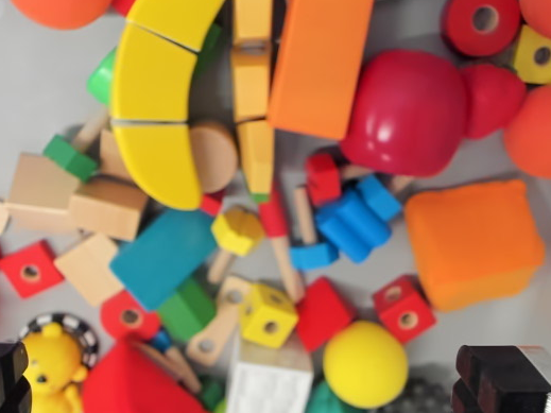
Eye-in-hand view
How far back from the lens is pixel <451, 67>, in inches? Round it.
13
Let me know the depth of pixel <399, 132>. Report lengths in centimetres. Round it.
31
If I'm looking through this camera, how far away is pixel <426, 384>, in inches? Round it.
17
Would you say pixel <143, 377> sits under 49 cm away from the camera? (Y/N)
Y
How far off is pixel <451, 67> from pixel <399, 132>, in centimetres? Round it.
5
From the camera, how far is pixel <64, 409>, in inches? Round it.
16
